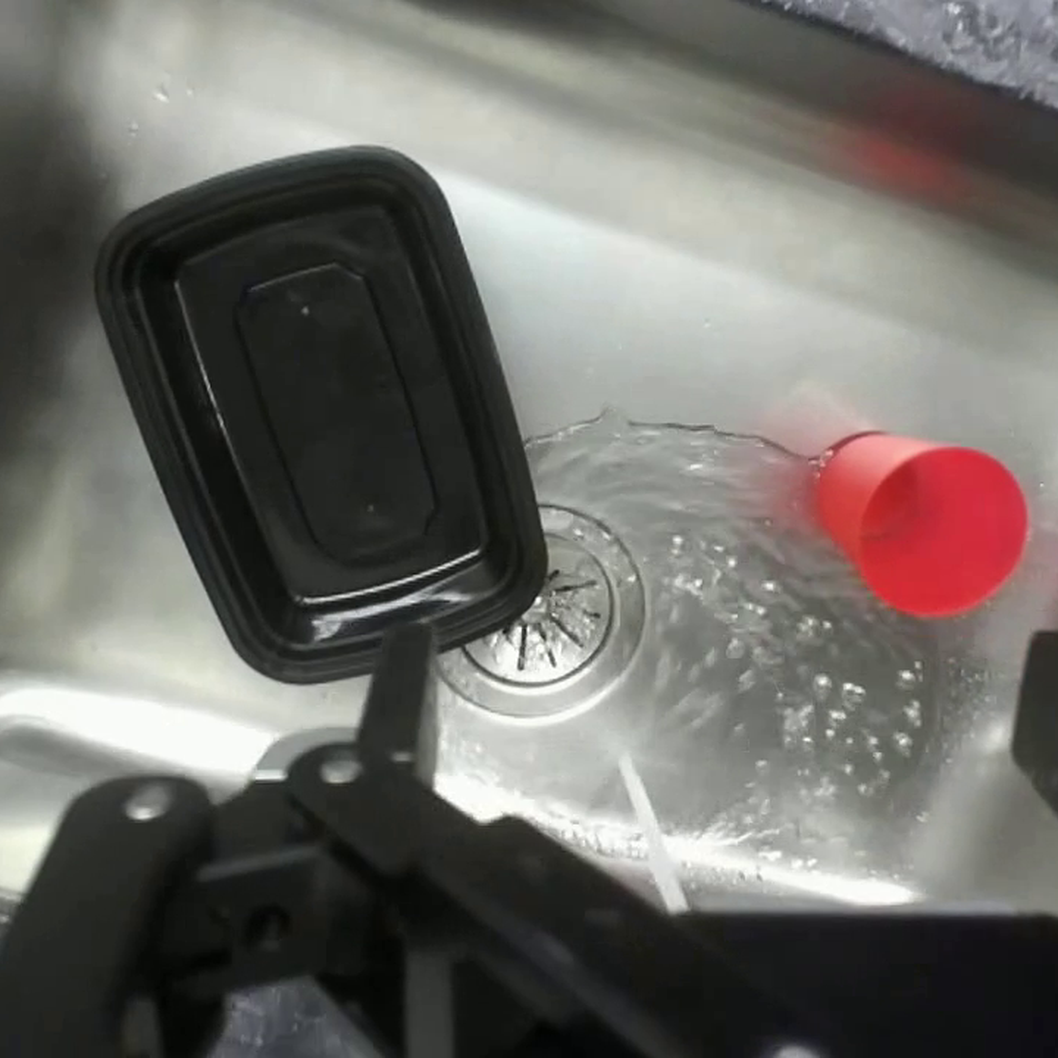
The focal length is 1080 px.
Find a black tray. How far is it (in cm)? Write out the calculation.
Pixel: (293, 313)
Endpoints: (157, 472), (495, 357)
Apparent span = √((495 − 157)² + (472 − 357)²) = 357 px
Physical span ≈ 15.1 cm
Distance from the camera = focal length × physical span / apparent span = 1080 × 15.1 / 357 = 45.7 cm
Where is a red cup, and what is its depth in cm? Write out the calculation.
Pixel: (920, 501)
Endpoints: (903, 610), (933, 444)
Apparent span = √((933 − 903)² + (610 − 444)²) = 169 px
Physical span ≈ 7.4 cm
Distance from the camera = focal length × physical span / apparent span = 1080 × 7.4 / 169 = 47.3 cm
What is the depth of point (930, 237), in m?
0.51
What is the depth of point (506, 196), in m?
0.48
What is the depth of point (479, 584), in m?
0.51
